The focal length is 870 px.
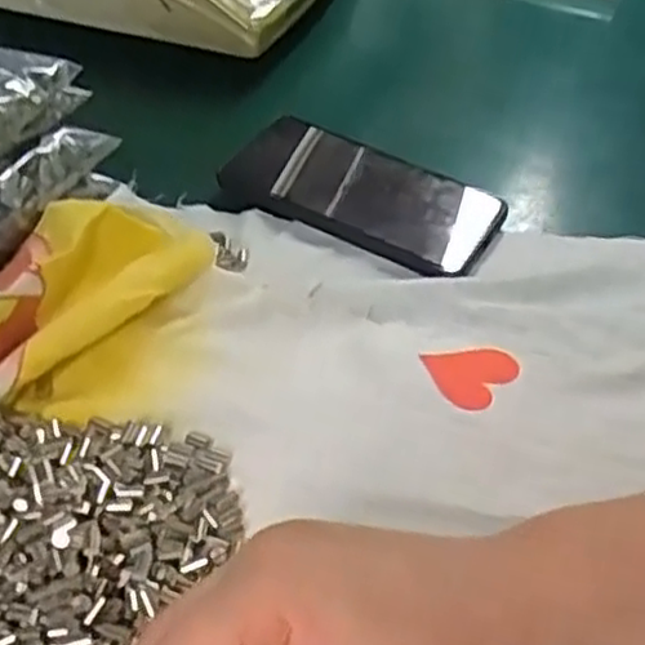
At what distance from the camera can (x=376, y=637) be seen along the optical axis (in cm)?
22.2

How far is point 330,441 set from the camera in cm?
39.0

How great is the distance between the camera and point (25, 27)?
0.67 metres

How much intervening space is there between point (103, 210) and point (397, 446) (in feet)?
0.61

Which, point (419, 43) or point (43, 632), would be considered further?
point (419, 43)

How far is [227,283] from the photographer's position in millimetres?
451

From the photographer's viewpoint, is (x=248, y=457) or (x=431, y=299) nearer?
(x=248, y=457)

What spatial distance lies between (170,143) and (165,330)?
0.28m

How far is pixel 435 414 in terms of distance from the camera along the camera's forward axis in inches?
15.96

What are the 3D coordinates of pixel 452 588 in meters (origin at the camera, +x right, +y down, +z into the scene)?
(0.035, 0.071, 0.231)

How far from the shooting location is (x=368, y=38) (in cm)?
78.0

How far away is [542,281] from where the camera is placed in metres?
0.47

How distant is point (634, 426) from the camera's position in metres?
0.40

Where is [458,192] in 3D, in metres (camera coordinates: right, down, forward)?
(0.081, -0.077, 0.515)

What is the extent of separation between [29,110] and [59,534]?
214mm

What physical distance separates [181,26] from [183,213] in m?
0.18

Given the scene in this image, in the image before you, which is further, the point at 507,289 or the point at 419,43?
the point at 419,43

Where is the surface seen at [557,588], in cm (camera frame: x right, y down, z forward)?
(6.6, 7.4, 24.2)

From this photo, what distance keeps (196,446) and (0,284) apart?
4.92 inches

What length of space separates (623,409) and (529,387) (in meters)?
0.04

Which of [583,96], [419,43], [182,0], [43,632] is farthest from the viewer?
[419,43]

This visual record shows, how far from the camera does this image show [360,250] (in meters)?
0.49

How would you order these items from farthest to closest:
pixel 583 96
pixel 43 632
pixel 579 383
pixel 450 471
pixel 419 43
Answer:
pixel 419 43 → pixel 583 96 → pixel 579 383 → pixel 450 471 → pixel 43 632
